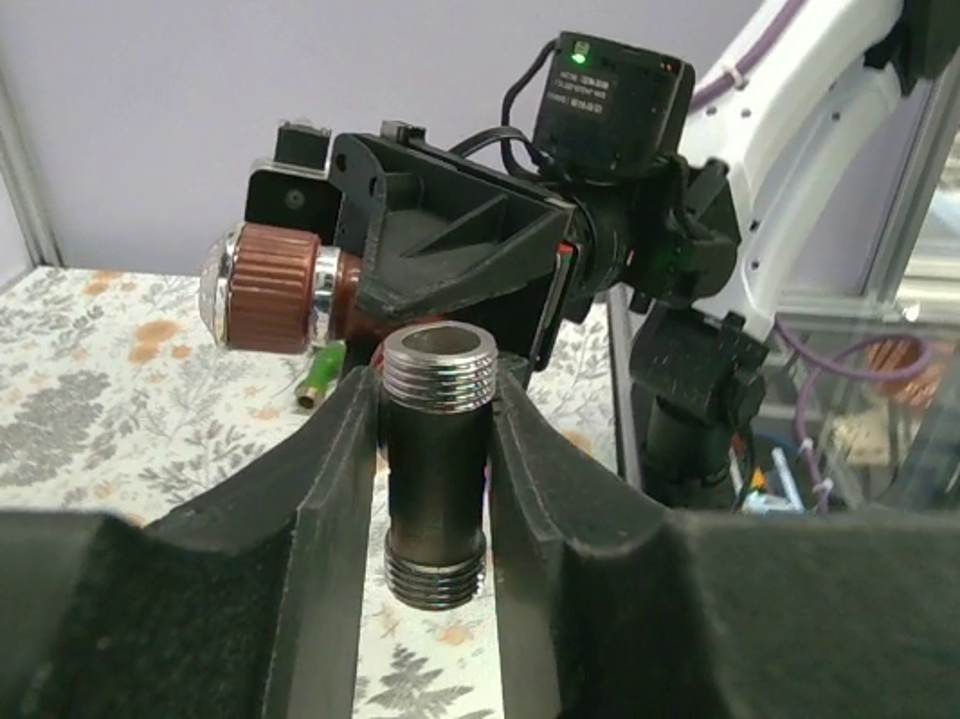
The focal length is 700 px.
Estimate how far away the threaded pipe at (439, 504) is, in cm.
12.5
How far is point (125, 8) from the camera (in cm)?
75.3
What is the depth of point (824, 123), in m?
0.453
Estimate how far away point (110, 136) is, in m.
0.831
